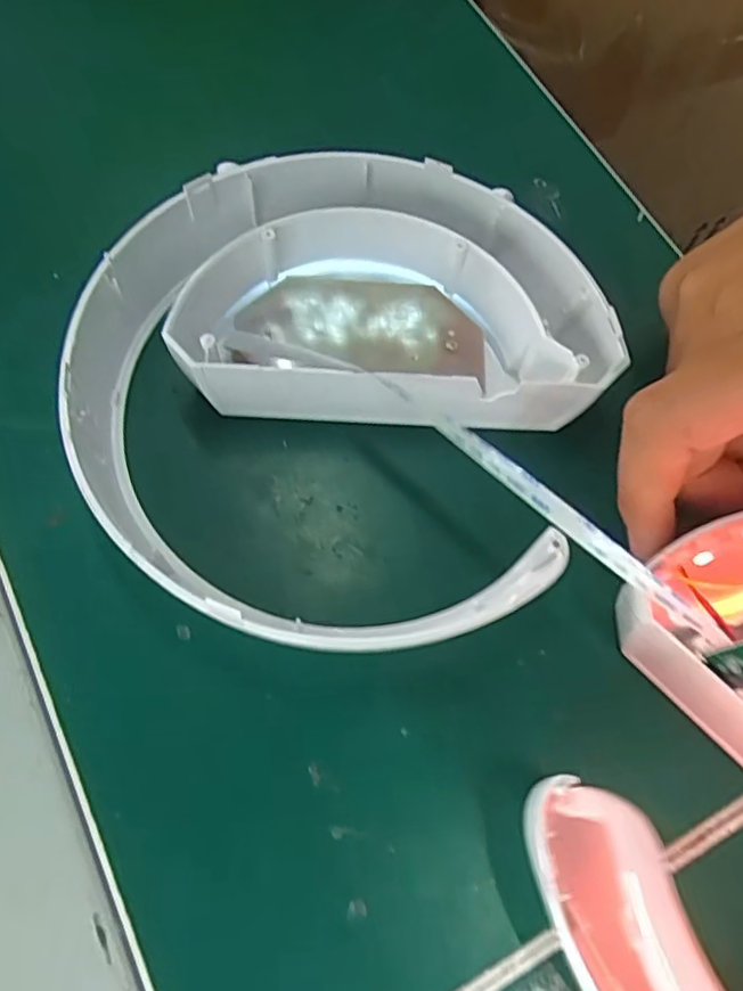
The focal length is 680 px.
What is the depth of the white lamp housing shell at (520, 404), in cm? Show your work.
Edge pixels: (60, 365), (628, 365)
Physical size ≈ 16.7 cm
Size in the image = 628 - 60 = 568 px
Distance = focal length · physical size / size in the image = 680 · 16.7 / 568 = 20.0 cm
